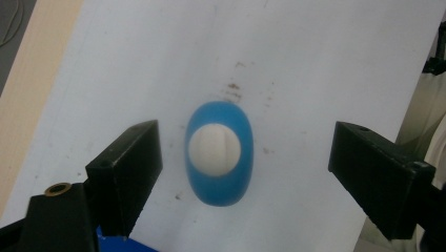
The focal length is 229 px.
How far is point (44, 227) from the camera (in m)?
0.052
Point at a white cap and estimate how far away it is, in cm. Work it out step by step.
Position in the image: (215, 150)
Edges: (196, 131), (233, 169)
Size in pixels = sqrt((233 - 196)**2 + (169 - 131)**2) = 53 px
Actual size ~ 3.2 cm
Depth = focal length * actual size / size in pixels = 229 * 3.2 / 53 = 13.8 cm
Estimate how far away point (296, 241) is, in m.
0.317
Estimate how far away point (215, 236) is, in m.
0.325
